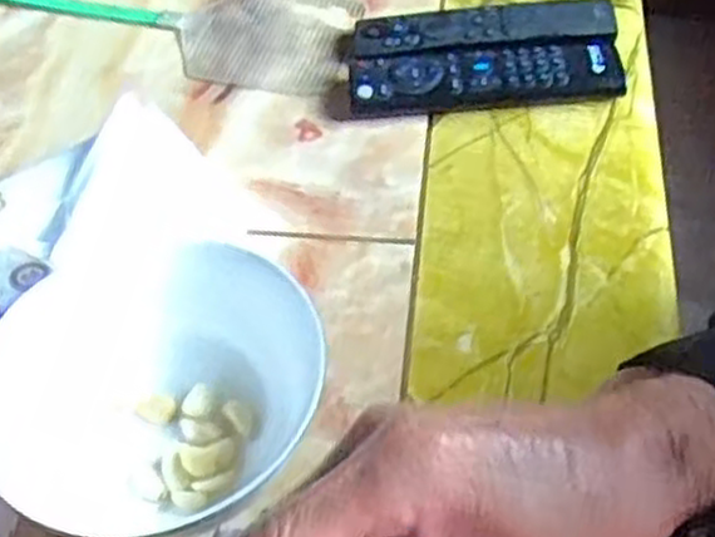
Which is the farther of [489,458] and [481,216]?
[481,216]

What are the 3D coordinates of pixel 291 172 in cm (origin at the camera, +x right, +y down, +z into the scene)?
(-3.8, -5.6, 54.2)

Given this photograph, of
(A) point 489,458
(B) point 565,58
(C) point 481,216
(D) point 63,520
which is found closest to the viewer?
(A) point 489,458

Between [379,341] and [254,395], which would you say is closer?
[254,395]

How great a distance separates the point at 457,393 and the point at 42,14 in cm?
40.1

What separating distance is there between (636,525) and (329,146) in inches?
13.28

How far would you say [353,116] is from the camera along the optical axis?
56.6 centimetres

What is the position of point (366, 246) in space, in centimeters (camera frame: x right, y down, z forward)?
(0.5, -1.2, 50.6)

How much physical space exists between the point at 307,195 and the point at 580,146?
0.527ft

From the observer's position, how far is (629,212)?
50.7 cm

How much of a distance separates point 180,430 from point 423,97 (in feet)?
0.838

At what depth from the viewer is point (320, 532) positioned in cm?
24.1

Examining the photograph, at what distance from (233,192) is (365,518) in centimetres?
31.3

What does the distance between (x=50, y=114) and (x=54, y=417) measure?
0.807 ft

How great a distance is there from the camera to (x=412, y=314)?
47.4cm

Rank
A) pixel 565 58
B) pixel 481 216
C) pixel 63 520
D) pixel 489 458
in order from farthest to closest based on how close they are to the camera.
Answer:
pixel 565 58 > pixel 481 216 > pixel 63 520 > pixel 489 458

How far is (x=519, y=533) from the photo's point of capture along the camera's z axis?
0.249 m

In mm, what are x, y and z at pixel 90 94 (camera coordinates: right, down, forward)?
(-168, -110, 590)

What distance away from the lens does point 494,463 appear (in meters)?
0.252

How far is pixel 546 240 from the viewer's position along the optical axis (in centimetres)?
50.0

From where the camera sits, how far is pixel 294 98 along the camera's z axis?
0.580 m

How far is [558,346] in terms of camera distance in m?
0.456

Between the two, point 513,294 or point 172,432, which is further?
point 513,294
